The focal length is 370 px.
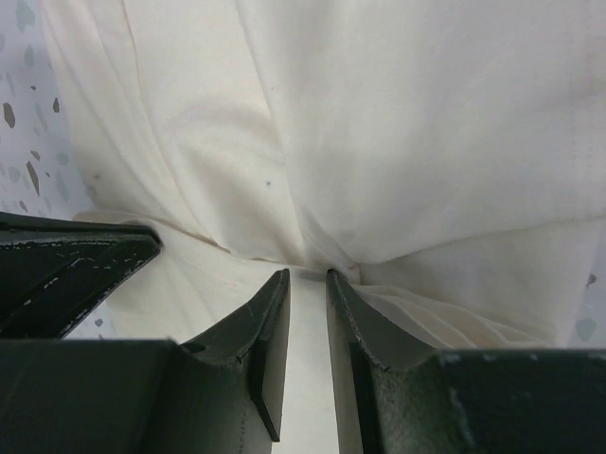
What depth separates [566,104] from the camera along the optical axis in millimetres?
97

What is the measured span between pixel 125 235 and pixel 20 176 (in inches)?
6.51

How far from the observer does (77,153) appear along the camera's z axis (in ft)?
0.694

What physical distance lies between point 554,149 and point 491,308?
5.4 centimetres

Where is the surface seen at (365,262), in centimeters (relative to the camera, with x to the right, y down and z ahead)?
(2.0, 1.1, 13.9)

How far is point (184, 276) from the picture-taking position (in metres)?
0.208

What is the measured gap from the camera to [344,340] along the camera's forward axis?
9.2 centimetres

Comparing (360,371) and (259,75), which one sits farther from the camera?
(259,75)

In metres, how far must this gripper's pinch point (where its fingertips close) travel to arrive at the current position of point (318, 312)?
0.022

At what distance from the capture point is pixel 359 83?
0.116m

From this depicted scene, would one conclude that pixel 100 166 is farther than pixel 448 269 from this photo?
Yes

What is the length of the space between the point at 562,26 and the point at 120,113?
181 mm

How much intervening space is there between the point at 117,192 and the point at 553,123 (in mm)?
207

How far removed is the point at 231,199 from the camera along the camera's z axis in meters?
0.159

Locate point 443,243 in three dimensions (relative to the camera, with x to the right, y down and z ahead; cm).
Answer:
(4.5, 0.4, 12.5)

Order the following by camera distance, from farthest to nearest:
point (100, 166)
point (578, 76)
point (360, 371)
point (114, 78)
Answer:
point (100, 166) → point (114, 78) → point (578, 76) → point (360, 371)

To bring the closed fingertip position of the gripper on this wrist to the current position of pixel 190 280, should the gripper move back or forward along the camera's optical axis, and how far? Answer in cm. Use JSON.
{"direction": "forward", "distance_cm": 5.6}

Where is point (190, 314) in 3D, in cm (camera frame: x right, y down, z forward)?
(-7.0, 4.8, 21.7)

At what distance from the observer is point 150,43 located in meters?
0.159

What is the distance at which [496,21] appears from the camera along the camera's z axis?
0.313 feet

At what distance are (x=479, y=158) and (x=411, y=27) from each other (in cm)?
4.2

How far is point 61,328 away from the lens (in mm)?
185

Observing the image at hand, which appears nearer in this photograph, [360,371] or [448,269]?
[360,371]

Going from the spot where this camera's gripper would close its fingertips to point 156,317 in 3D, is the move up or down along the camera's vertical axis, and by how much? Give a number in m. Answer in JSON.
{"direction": "down", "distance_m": 0.036}

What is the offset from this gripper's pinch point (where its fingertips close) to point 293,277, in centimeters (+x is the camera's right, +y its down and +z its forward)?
(-0.6, 0.1, 1.1)

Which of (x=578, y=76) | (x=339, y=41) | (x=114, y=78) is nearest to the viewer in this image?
(x=578, y=76)

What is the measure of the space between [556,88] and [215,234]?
0.132m
